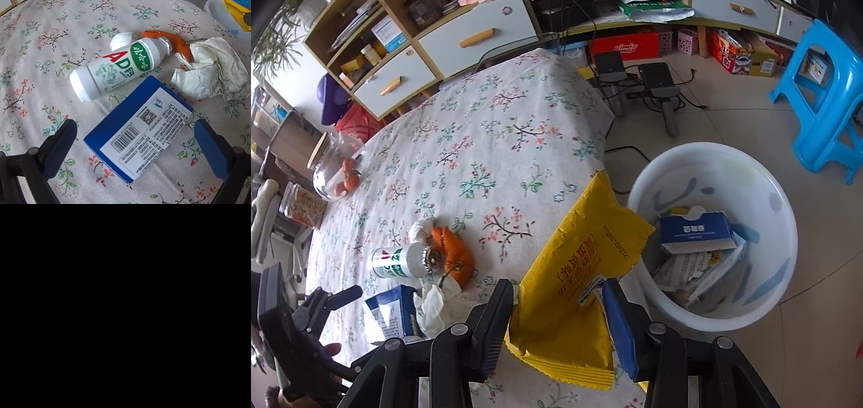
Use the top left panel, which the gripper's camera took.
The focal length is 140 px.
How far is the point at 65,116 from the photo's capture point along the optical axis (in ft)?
0.484

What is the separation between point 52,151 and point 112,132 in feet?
0.181

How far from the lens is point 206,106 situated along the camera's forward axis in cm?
14.9

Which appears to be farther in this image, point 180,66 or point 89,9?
point 89,9

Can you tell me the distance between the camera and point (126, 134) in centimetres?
11.7

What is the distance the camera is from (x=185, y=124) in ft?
0.471

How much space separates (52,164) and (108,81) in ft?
0.285

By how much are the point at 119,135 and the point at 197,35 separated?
19.0 centimetres

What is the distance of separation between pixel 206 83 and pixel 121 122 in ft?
0.303

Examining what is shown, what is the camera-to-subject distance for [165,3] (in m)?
0.213

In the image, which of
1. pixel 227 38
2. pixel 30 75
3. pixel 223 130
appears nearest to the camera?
pixel 223 130

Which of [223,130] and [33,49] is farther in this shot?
[33,49]

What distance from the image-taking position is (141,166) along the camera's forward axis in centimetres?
10.8

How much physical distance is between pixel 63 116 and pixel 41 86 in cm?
5.3

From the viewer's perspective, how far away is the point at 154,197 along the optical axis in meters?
0.118

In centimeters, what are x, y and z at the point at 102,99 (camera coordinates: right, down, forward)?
(-2.5, -0.3, 15.4)

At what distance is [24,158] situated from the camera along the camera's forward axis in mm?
62

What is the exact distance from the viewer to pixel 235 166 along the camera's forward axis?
2.04 inches

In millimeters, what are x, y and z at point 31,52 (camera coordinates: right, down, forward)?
(-150, -69, 176)

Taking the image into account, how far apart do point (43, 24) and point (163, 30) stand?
212 millimetres

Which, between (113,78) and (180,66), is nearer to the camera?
(113,78)

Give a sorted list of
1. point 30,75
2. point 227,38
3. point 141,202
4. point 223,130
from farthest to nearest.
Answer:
point 227,38 > point 30,75 > point 223,130 > point 141,202

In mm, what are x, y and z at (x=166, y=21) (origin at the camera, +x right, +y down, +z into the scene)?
(65, -128, 195)
